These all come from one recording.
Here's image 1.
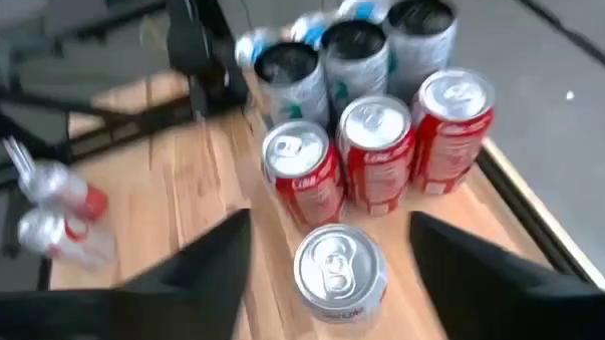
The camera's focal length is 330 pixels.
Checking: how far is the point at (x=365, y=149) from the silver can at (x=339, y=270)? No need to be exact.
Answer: It's about 9 cm.
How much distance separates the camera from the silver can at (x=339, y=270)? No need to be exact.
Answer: Roughly 21 cm from the viewpoint.
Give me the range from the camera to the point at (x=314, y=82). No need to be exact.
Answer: Looks like 26 cm.
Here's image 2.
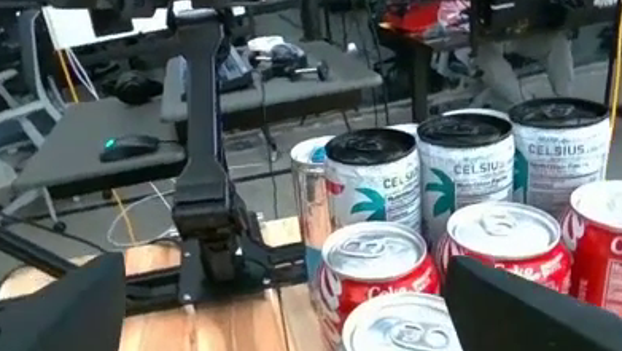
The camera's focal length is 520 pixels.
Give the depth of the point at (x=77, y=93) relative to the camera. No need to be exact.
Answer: Roughly 275 cm.
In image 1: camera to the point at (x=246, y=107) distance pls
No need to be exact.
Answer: Somewhere near 67 cm.
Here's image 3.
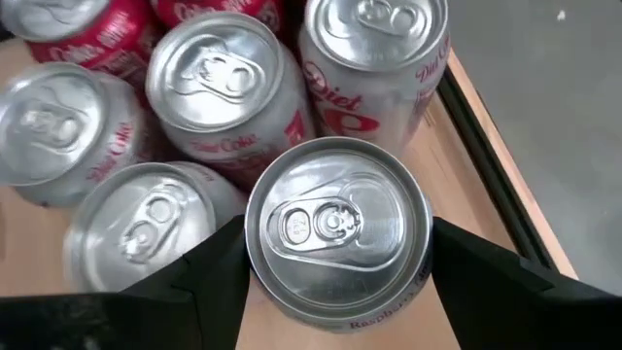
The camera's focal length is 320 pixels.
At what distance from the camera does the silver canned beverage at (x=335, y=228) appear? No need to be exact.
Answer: 10 cm.
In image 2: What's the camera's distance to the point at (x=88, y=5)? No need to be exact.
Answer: The point at (x=88, y=5) sits about 31 cm away.
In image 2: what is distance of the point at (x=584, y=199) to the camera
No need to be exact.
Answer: It's roughly 29 cm from the lens.
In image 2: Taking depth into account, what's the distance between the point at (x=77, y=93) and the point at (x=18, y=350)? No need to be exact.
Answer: It's about 302 cm.
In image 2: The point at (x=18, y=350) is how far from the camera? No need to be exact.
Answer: I'd estimate 6 cm.
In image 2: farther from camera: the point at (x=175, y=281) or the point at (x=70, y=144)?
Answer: Farther: the point at (x=70, y=144)
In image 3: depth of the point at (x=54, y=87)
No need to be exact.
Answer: Approximately 13 cm.
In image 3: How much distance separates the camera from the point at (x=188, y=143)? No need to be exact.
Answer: The depth is 12 cm.
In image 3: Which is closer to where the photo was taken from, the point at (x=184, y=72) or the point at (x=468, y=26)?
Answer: The point at (x=184, y=72) is closer.
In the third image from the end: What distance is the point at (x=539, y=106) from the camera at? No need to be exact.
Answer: The depth is 144 cm.
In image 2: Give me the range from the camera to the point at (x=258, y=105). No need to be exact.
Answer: I'd say 98 cm.
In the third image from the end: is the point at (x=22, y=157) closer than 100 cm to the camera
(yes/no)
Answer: Yes
